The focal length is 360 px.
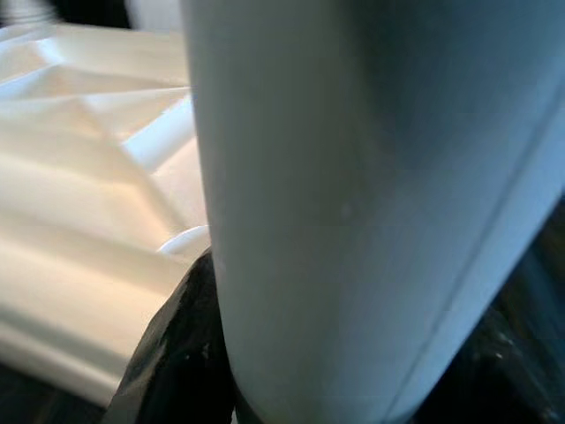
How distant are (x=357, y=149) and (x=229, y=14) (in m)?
0.024

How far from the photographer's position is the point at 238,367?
61 mm

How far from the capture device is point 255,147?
53 mm

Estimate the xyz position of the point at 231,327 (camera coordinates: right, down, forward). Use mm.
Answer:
(-9, 20, 60)

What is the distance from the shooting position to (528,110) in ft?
0.153

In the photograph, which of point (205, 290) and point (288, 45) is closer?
point (288, 45)

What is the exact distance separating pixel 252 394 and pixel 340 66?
0.054m

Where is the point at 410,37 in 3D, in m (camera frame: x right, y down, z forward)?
(0.015, -0.020, 0.042)

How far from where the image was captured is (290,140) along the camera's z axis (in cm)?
5.0

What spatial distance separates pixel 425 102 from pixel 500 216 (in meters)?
0.024

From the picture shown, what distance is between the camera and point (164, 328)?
61 millimetres

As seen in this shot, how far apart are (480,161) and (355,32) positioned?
25 mm

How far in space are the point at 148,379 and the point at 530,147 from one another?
0.066 meters

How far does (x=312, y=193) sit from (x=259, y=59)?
0.064ft

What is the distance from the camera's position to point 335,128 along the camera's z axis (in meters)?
0.048

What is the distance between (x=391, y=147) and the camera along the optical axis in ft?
0.158

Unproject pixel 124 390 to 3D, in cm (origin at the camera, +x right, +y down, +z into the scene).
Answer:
(-2.6, 2.9, 5.7)

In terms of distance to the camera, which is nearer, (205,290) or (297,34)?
(297,34)

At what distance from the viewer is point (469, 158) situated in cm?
5.0

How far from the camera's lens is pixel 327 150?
0.161 ft
